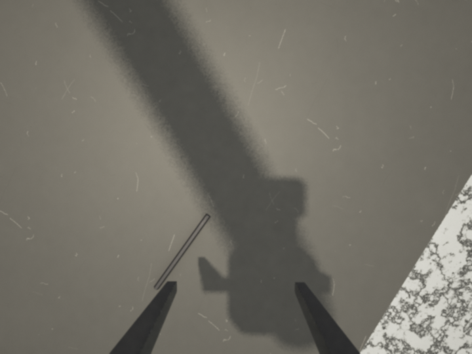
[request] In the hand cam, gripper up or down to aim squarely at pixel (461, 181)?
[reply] up
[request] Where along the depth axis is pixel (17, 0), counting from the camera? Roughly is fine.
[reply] about 7 inches
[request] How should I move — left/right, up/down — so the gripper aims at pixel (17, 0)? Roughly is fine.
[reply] 6 inches to the left, 7 inches up
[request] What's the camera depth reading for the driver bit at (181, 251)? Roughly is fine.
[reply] about 7 inches
